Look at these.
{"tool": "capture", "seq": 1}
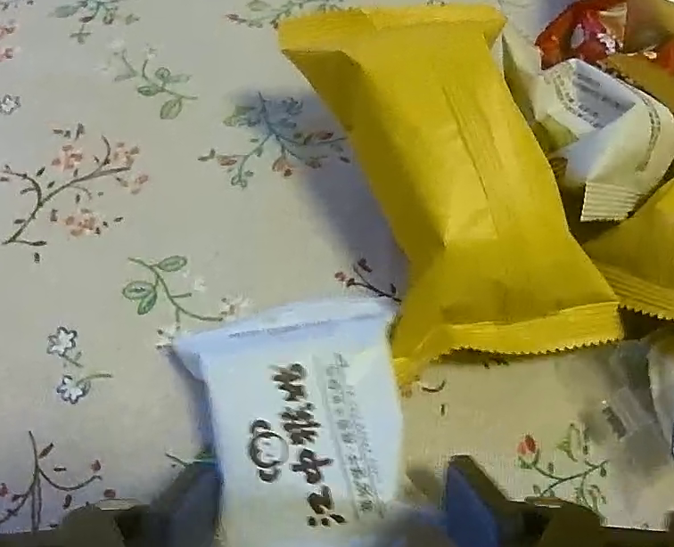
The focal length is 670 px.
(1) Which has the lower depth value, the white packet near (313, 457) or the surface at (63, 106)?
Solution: Closer: the white packet near (313, 457)
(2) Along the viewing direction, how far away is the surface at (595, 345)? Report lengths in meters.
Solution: I'd say 0.194 m.
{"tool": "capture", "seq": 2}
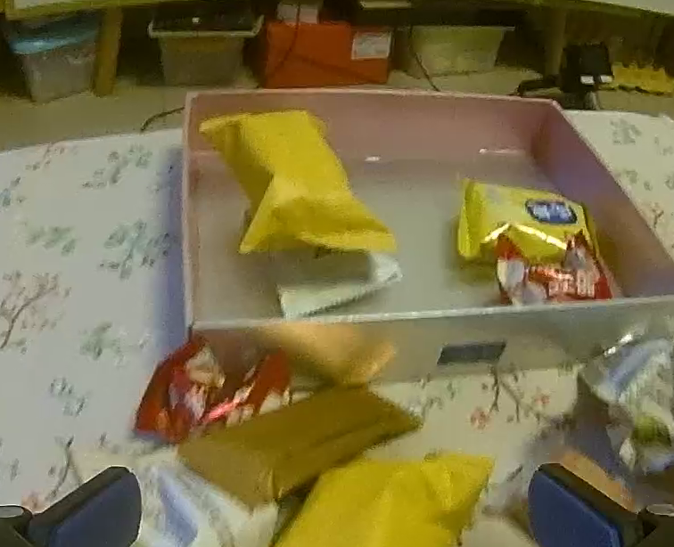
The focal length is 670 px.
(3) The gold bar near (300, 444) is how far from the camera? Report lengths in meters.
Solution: I'd say 0.235 m.
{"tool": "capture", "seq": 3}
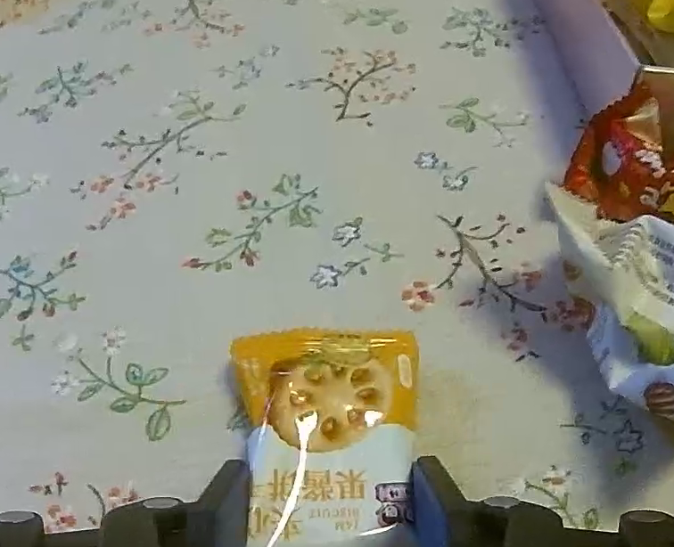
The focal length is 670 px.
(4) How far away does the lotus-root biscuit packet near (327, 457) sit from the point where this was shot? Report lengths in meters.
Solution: 0.144 m.
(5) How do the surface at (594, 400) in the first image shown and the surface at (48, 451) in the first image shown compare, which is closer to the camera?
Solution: The surface at (48, 451) in the first image shown, it seems.
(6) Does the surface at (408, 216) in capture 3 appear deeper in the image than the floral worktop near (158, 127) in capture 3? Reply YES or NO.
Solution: NO
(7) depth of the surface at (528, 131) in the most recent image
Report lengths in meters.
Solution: The camera is 0.246 m from the surface at (528, 131) in the most recent image.
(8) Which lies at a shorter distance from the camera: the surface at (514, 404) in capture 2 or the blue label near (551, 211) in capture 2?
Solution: the surface at (514, 404) in capture 2
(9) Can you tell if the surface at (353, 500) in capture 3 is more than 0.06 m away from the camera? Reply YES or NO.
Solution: YES
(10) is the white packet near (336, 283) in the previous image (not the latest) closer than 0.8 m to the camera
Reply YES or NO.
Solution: YES
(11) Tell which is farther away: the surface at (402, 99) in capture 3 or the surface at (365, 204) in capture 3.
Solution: the surface at (402, 99) in capture 3
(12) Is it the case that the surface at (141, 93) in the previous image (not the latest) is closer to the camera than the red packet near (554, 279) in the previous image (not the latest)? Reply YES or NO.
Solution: NO
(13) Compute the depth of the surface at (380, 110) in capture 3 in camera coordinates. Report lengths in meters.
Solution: It's roughly 0.258 m from the lens.
